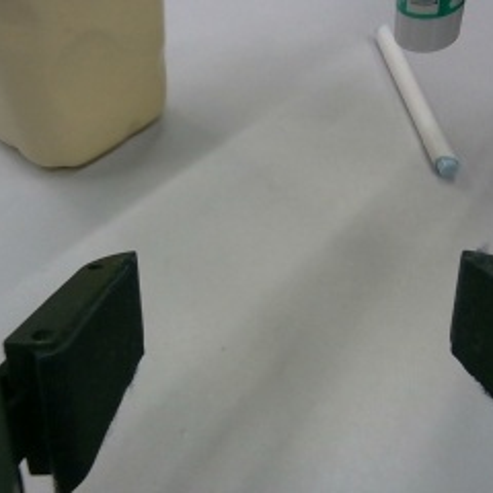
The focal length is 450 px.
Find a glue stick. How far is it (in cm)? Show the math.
Pixel: (424, 35)
Edge pixels: (395, 26), (459, 26)
Size in the image = 459 - 395 = 64 px
Physical size ≈ 2.3 cm
Distance from the camera = focal length · physical size / size in the image = 450 · 2.3 / 64 = 16.2 cm
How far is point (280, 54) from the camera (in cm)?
31.2
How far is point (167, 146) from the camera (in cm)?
24.1
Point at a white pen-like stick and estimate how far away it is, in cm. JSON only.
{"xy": [446, 163], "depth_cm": 24.6}
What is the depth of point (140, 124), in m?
0.24
